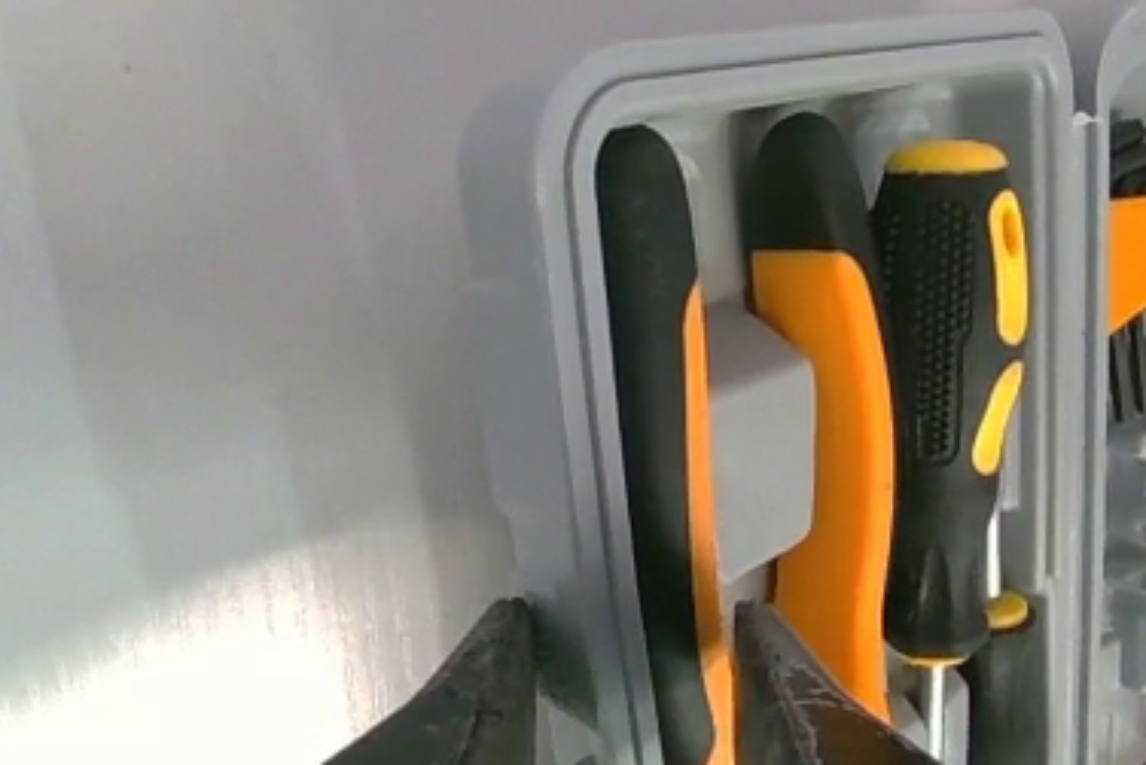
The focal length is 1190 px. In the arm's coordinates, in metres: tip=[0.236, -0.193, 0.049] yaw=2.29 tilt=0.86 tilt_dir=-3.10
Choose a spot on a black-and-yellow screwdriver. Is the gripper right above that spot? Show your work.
Black-and-yellow screwdriver: at (946, 220)
Where the gripper would land: (627, 626)
Offset right in the picture ≈ 0.072 m
Offset up in the picture ≈ 0.049 m
Picture right, in the arm's axes = (cos(yaw), sin(yaw)) = (cos(2.29), sin(2.29)) = (-0.659, 0.752)
Picture up, in the arm's axes = (-sin(yaw), cos(yaw)) = (-0.752, -0.659)
Move = offset right * picture right + offset up * picture up = 0.072 * (-0.659, 0.752) + 0.049 * (-0.752, -0.659) = (-0.084, 0.022) m
Target = tip + move = (0.236, -0.193) + (-0.084, 0.022) = (0.152, -0.171) m
Distance to move = sqrt((-0.084)^2 + 0.022^2) = 0.087 m
Lined up (within 0.02 m)? 0.087 >= 0.02, so no
